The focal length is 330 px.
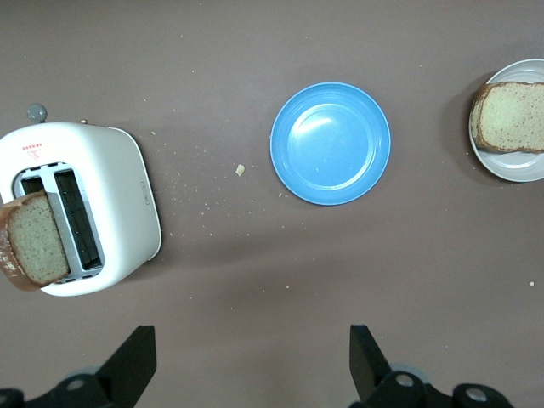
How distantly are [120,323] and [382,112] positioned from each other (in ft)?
1.94

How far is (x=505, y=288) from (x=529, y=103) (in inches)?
12.91

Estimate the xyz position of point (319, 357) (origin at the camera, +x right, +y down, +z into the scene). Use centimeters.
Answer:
(8.4, 28.2, 61.8)

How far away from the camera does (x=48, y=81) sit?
21.16 inches

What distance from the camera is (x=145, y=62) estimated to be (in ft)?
1.76

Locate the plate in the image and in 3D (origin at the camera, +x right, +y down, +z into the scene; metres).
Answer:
(516, 167), at (0.417, -0.070, 0.563)

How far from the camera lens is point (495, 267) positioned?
1.964ft

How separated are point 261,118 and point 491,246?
0.47 meters

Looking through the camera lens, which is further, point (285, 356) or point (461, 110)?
point (285, 356)

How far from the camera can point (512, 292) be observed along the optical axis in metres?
0.61

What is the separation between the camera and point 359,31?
0.54m

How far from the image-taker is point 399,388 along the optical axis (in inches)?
3.92

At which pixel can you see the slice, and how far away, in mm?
[510, 117], 526 mm

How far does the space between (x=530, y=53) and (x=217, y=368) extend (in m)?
0.78

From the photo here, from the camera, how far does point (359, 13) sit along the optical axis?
0.53 m

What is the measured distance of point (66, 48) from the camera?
1.741 ft

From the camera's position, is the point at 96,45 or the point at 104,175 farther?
the point at 96,45

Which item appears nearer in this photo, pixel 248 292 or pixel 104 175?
pixel 104 175

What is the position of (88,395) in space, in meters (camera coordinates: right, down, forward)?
(-0.056, 0.056, 0.097)
